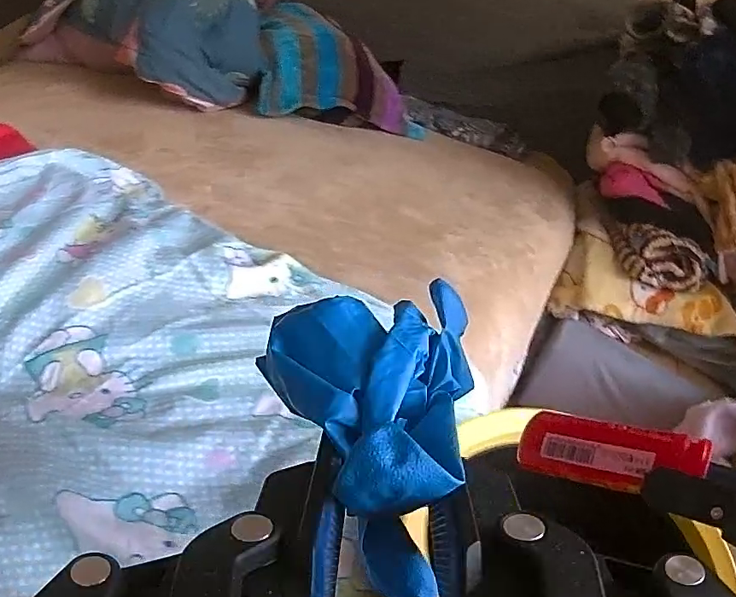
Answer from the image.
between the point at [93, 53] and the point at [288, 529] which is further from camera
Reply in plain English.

The point at [93, 53] is further.

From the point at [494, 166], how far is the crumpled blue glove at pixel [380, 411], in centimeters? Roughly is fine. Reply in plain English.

My estimate is 117 cm.

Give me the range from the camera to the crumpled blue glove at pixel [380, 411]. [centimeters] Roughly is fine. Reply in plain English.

Close to 10 cm.

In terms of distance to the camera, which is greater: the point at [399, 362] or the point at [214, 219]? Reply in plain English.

It's the point at [214, 219].

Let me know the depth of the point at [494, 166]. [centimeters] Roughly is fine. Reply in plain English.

The camera is 118 cm from the point at [494, 166].

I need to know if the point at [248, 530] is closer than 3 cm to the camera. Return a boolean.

false

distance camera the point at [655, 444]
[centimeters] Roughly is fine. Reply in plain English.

Approximately 20 cm.

